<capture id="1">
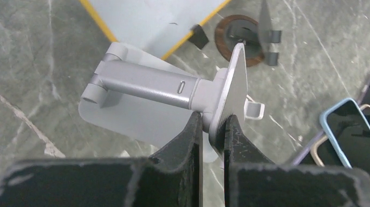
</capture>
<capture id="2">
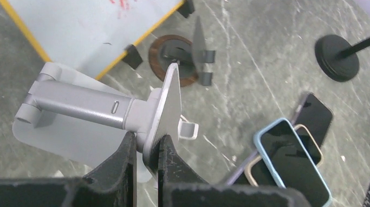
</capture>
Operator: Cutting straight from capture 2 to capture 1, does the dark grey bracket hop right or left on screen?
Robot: Right
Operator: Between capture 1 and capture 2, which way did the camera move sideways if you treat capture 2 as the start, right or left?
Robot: Left
